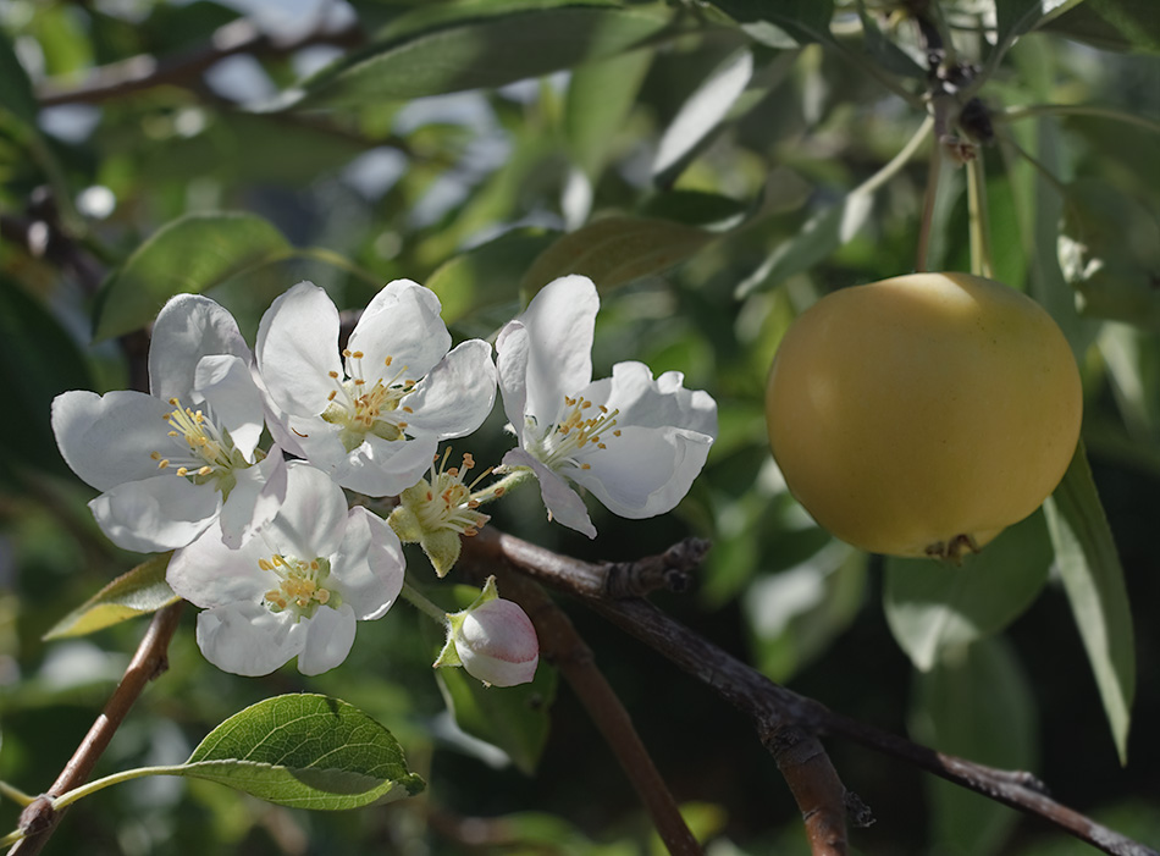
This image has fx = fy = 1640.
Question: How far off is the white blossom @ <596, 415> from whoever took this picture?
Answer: Somewhere near 27.3 centimeters.

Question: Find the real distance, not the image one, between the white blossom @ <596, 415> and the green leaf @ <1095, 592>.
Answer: Looks like 12.6 centimeters.

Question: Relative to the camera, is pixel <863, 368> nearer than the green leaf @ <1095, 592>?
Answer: yes

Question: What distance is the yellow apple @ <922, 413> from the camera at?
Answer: Somewhere near 27.0 centimeters.

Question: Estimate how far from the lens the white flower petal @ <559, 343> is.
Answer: About 26.0 centimeters from the camera.

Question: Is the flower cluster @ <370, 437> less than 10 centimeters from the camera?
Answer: no

